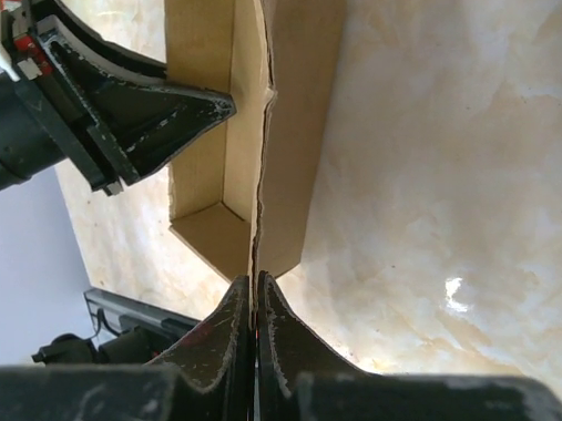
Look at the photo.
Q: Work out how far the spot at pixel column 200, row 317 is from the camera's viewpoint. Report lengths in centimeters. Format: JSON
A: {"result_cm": 46.4}
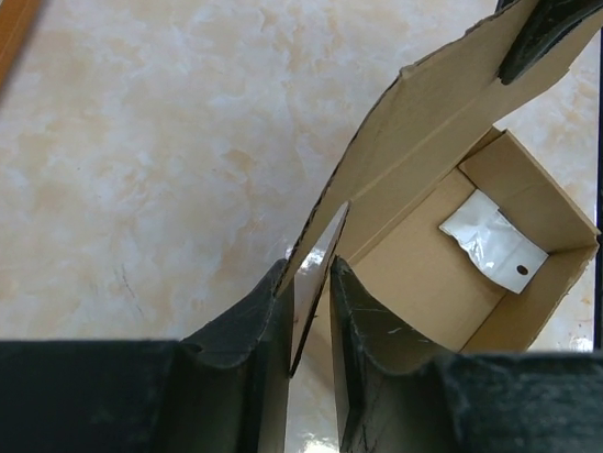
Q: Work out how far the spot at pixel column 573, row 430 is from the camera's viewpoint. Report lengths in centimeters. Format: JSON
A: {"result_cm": 3.0}
